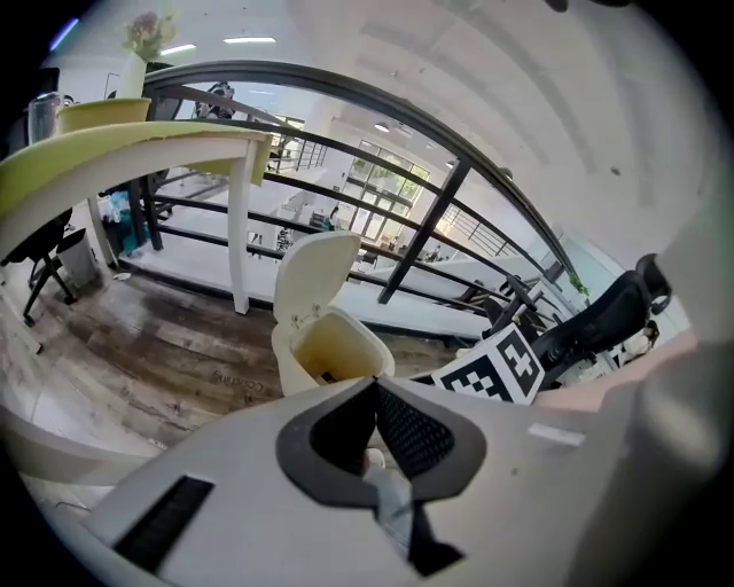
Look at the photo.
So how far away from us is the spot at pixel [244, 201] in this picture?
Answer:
About 44.6 cm from the camera.
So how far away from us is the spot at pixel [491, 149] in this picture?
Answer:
About 357.0 cm from the camera.
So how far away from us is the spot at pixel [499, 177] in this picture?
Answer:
About 56.7 cm from the camera.
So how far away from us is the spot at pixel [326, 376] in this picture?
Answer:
About 64.0 cm from the camera.
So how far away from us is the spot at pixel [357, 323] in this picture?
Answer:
About 46.0 cm from the camera.
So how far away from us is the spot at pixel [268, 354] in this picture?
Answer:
About 65.4 cm from the camera.
